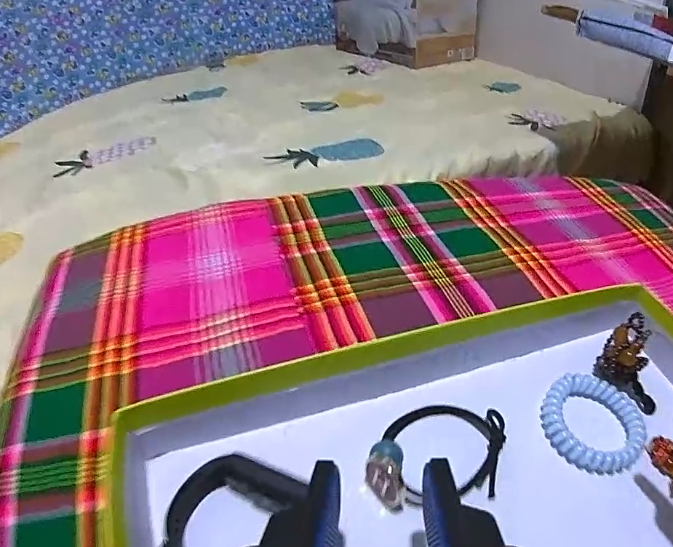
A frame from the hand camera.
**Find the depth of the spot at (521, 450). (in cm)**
16.9

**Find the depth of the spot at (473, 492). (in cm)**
15.5

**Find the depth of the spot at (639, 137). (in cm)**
91.9

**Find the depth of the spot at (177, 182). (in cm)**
58.5

